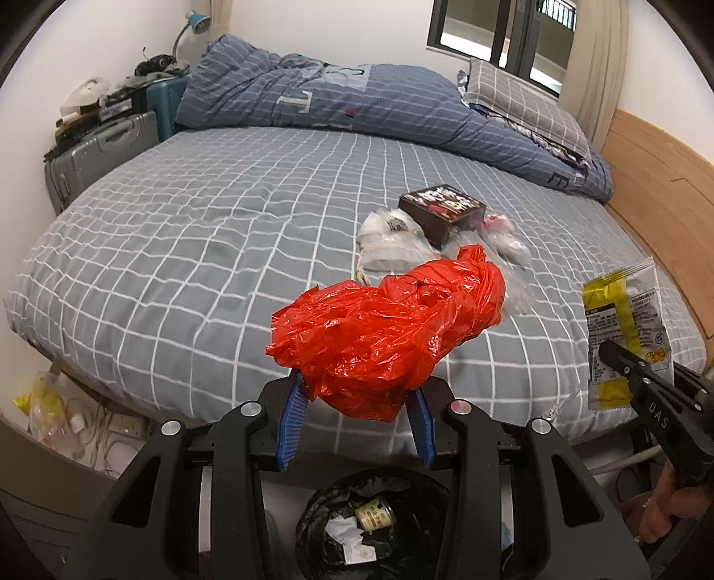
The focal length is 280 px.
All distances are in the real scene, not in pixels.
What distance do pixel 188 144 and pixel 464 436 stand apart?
98.8cm

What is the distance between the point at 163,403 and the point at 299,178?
0.46 m

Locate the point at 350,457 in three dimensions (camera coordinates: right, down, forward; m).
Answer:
(-0.003, 0.150, 0.220)

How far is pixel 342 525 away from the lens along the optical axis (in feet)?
1.43

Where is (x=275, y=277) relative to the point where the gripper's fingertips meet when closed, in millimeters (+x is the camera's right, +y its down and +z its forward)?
(-83, -52, 150)

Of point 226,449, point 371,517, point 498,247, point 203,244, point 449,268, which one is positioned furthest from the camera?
point 371,517

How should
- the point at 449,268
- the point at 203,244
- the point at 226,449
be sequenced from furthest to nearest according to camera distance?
the point at 203,244
the point at 449,268
the point at 226,449

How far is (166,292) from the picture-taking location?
0.25 metres

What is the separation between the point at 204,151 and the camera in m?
0.62

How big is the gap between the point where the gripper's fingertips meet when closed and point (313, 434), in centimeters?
12.2

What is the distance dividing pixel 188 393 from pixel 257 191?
0.35 m

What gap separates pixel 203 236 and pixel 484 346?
1.189 feet

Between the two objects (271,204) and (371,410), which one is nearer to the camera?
(371,410)

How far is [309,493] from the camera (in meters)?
0.53

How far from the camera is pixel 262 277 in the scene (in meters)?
0.28

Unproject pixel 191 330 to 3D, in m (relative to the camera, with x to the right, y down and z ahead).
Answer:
(-0.156, 0.035, 0.229)

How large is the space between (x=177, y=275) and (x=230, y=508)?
0.30 m

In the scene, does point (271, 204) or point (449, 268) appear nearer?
point (449, 268)

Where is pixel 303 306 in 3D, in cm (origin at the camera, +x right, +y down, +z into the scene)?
(-2.1, 0.5, 11.0)

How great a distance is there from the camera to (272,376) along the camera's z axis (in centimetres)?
21.9

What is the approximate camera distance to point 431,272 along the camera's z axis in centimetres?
11.8

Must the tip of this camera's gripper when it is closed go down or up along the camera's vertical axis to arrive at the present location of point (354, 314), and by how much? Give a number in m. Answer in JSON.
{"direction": "up", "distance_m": 0.027}

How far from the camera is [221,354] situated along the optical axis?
0.22m

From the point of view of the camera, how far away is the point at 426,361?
0.291 feet

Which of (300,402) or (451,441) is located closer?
(451,441)

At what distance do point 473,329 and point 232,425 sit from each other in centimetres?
9.3

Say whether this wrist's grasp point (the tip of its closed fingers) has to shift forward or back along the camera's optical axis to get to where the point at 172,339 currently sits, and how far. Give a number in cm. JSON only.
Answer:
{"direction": "forward", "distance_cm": 9.2}
